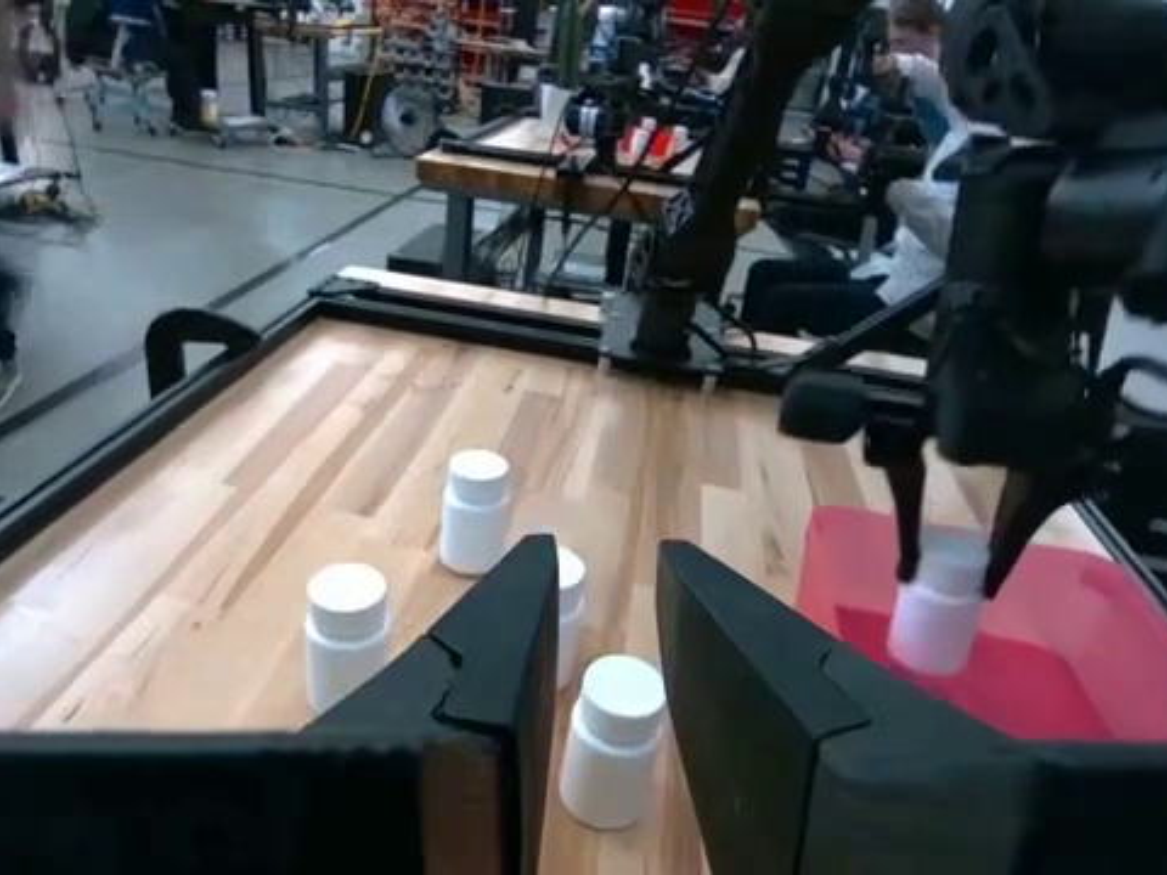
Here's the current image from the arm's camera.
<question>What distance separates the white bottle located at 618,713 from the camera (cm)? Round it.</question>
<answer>Approximately 32 centimetres.</answer>
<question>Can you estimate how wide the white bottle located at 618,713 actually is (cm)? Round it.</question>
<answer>Approximately 4 centimetres.</answer>
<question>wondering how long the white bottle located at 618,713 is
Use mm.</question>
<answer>Approximately 78 millimetres.</answer>
